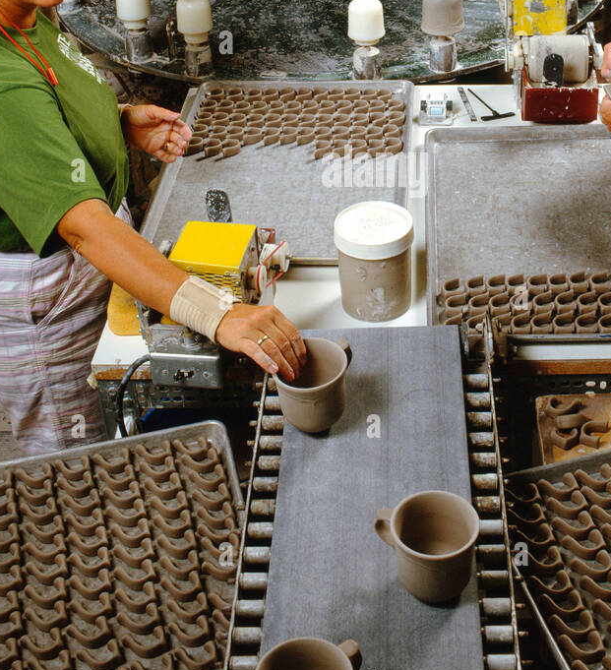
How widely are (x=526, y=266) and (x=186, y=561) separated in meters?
1.00

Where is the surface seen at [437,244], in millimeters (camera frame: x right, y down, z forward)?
(300, -206, 2366)

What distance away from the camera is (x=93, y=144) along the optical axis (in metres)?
2.26

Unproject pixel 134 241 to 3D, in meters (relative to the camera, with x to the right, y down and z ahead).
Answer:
(-0.32, -0.18, 1.99)

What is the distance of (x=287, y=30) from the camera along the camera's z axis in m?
3.32

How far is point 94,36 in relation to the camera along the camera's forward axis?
10.9 ft

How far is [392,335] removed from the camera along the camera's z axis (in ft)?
6.37

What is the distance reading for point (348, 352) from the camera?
1852 mm

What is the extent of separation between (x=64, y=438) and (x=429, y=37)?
5.10 ft

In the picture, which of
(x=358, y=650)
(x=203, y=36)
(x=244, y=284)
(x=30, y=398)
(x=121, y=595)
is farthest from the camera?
(x=203, y=36)

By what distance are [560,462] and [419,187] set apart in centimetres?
96

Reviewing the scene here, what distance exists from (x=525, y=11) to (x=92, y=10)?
150 centimetres

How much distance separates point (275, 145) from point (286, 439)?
1199 mm

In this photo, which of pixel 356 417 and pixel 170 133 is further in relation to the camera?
pixel 170 133

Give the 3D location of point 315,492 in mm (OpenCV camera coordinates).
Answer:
(17, 242, 1672)

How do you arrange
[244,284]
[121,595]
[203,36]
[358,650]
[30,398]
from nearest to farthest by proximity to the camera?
[358,650]
[121,595]
[244,284]
[30,398]
[203,36]

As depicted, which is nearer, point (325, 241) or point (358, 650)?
point (358, 650)

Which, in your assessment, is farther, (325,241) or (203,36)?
(203,36)

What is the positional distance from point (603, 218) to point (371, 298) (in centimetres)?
63

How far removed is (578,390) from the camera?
2.17 metres

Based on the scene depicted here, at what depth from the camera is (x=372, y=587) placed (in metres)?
1.52

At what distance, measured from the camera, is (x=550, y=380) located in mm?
2171

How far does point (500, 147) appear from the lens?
267 centimetres
